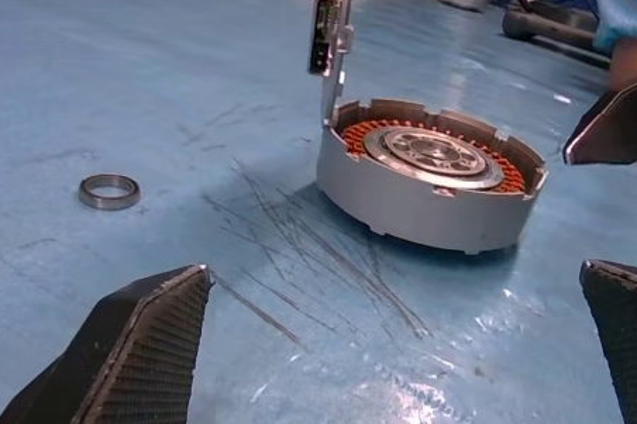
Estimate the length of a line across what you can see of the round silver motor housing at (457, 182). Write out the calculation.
Real size: about 8.4 cm
Edges: (321, 152), (535, 199)
Size in the image = sqrt((535 - 321)^2 + (199 - 152)^2) = 219 px
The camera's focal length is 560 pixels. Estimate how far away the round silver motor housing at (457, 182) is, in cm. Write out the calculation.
Depth = focal length * real size / size in the image = 560 * 8.4 / 219 = 21.5 cm
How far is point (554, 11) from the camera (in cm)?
97.5
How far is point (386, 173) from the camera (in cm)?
19.5
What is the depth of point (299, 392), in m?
0.14
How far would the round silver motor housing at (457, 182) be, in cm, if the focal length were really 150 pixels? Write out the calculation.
Depth = focal length * real size / size in the image = 150 * 8.4 / 219 = 5.8 cm
